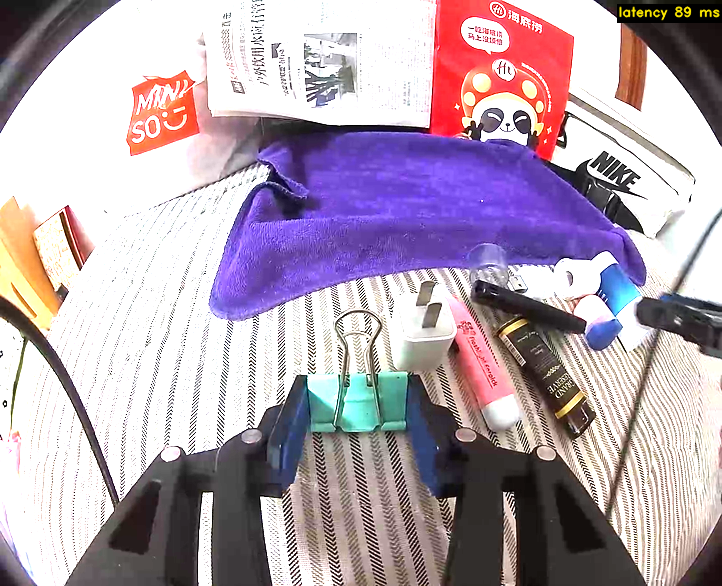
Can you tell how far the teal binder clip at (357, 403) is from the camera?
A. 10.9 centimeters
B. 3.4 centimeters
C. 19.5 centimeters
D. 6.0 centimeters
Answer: A
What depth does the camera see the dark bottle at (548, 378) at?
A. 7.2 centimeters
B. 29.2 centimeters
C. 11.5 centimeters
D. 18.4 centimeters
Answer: C
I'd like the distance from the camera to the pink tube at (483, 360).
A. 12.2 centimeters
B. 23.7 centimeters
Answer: A
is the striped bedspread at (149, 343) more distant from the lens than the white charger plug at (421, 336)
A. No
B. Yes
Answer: B
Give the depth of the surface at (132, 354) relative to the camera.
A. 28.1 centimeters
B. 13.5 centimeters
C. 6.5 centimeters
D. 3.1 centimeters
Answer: B
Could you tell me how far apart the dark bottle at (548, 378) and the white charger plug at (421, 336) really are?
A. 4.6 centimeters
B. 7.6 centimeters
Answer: B
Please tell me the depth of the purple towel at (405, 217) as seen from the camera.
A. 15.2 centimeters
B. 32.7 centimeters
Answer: A
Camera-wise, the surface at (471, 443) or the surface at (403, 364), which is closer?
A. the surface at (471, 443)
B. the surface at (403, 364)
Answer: A
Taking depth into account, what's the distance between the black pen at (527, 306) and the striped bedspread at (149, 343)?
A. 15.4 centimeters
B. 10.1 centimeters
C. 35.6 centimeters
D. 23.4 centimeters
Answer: D
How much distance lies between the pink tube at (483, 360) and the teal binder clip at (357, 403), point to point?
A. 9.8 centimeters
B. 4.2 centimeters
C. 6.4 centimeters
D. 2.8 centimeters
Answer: C
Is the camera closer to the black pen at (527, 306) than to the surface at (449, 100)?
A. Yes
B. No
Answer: A
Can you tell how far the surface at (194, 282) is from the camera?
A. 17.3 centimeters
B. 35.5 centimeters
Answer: A
